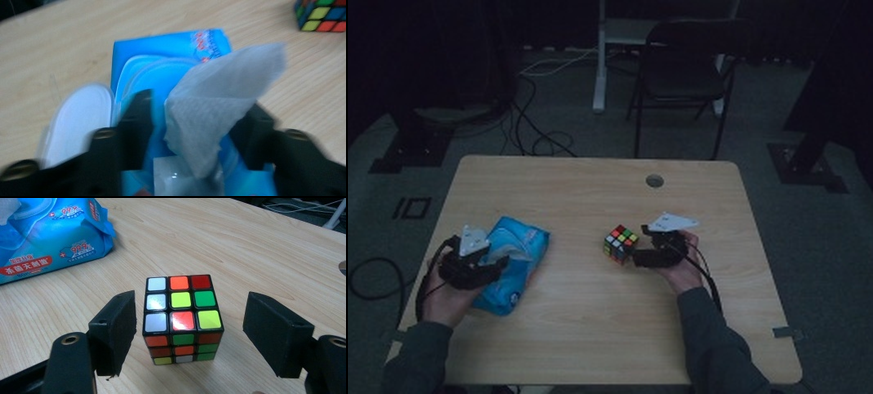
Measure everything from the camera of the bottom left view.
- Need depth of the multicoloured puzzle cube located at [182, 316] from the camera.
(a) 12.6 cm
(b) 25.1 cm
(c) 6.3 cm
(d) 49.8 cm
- a
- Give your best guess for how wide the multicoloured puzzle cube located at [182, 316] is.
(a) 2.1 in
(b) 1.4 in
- a
